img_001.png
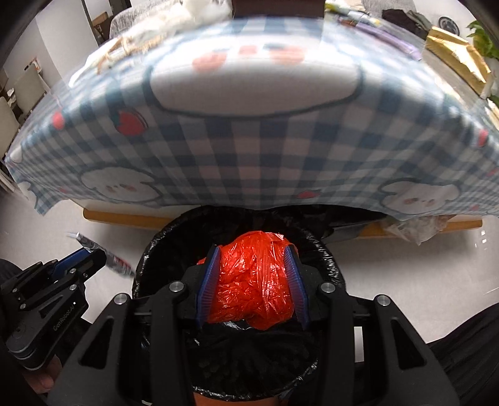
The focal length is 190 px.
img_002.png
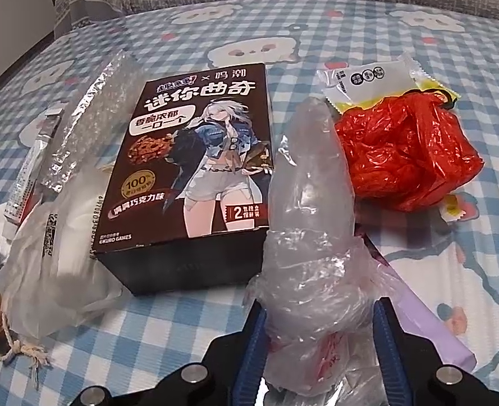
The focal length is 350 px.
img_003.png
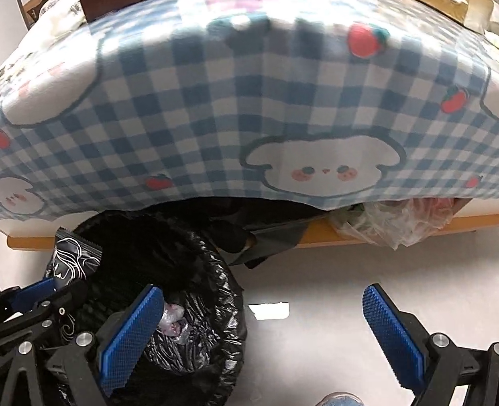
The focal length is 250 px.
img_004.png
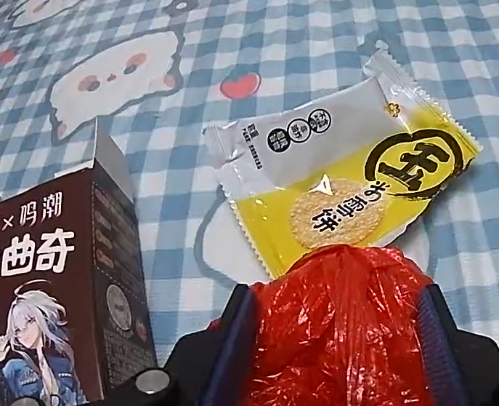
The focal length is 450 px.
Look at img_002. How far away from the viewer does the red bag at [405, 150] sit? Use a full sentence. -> In camera coordinates, the red bag at [405, 150] has a depth of 16.0 cm.
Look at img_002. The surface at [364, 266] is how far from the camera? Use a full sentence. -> By my estimate, the surface at [364, 266] is 11.1 cm from the camera.
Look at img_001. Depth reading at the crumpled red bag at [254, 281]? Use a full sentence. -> The camera is separated from the crumpled red bag at [254, 281] by 10.3 cm.
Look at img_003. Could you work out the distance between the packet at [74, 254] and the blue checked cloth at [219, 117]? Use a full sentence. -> The distance from the packet at [74, 254] to the blue checked cloth at [219, 117] is 15.2 cm.
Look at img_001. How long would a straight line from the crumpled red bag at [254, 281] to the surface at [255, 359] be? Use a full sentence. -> The distance from the crumpled red bag at [254, 281] to the surface at [255, 359] is 25.7 cm.
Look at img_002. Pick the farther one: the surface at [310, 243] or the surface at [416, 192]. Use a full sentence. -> From the camera's viewpoint, the farther of the surface at [310, 243] and the surface at [416, 192] is the surface at [416, 192].
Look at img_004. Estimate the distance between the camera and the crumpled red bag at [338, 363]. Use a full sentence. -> In camera coordinates, the crumpled red bag at [338, 363] has a depth of 10.8 cm.
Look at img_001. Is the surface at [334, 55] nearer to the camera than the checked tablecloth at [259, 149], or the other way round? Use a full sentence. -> Between the checked tablecloth at [259, 149] and the surface at [334, 55], the lens is nearest to the surface at [334, 55].
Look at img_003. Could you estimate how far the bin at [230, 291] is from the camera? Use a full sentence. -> Measured from the camera, the bin at [230, 291] is 22.1 cm away.
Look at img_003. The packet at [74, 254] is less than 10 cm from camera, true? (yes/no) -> No
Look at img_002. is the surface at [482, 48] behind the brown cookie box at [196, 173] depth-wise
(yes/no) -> Yes
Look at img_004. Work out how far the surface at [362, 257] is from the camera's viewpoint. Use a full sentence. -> The surface at [362, 257] has a depth from the camera of 12.3 cm.
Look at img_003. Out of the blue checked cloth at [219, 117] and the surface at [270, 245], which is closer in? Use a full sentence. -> Between the blue checked cloth at [219, 117] and the surface at [270, 245], the one closer to the camera is the blue checked cloth at [219, 117].
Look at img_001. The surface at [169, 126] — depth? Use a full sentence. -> The camera's distance to the surface at [169, 126] comes out to 9.6 cm.
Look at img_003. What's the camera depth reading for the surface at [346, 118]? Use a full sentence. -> The distance between the lens and the surface at [346, 118] is 13.6 cm.
